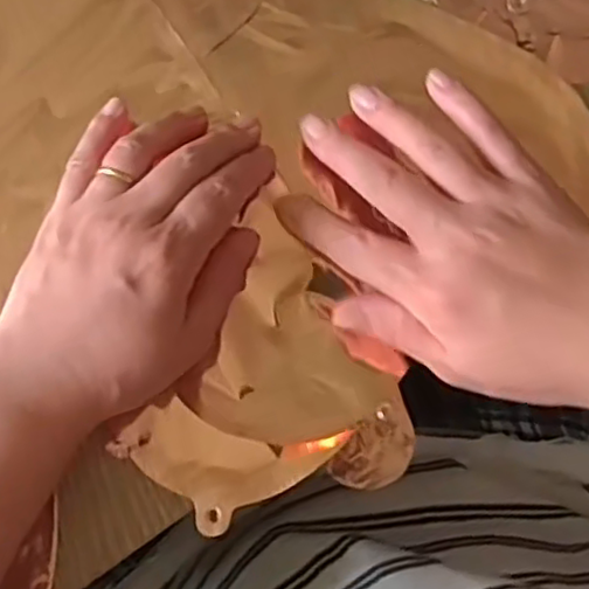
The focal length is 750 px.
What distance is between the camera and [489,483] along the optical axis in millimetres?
443

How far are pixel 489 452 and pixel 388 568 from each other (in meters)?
0.149

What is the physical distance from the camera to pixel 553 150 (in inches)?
13.94

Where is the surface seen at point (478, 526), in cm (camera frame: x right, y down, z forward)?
(8.8, 11.0, 39.6)

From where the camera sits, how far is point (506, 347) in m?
0.300

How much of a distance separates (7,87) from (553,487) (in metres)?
0.372

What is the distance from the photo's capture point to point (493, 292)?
0.292m

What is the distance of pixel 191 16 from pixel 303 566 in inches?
10.41

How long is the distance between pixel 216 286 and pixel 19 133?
12.3 cm

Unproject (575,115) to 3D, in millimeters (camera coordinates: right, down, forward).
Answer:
(130, -85, 352)

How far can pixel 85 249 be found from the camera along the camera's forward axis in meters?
0.290

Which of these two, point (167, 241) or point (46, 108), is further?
point (46, 108)

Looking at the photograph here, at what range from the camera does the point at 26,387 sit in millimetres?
279

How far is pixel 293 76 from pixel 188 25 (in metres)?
0.057

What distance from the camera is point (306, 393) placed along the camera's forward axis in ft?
1.073

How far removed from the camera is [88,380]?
285mm

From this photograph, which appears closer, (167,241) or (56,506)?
(167,241)

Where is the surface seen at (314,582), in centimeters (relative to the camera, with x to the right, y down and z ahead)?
(0.7, 12.5, 35.8)

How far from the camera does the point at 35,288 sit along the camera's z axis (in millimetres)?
292
